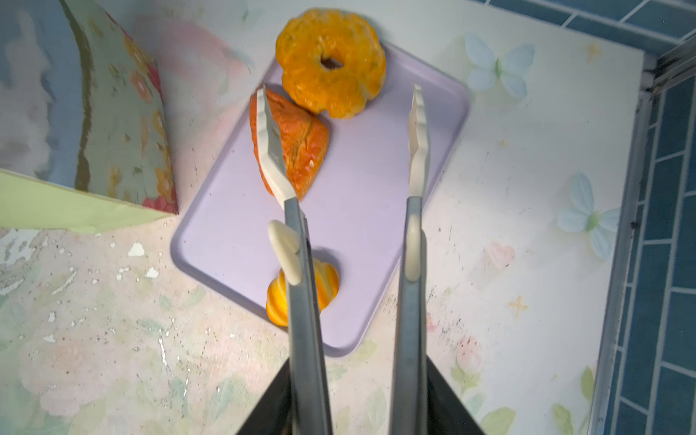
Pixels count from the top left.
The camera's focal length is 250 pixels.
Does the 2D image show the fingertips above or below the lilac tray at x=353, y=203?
below
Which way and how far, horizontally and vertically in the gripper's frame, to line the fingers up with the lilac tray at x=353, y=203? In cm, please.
right: 0.4 / down: 3.3
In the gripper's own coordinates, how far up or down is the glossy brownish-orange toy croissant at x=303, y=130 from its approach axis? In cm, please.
up: 5.2
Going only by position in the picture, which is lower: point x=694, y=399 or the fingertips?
point x=694, y=399
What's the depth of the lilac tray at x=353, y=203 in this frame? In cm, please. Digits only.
33.0
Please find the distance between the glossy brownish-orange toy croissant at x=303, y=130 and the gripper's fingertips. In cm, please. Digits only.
26.4
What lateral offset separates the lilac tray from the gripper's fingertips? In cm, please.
right: 0.4
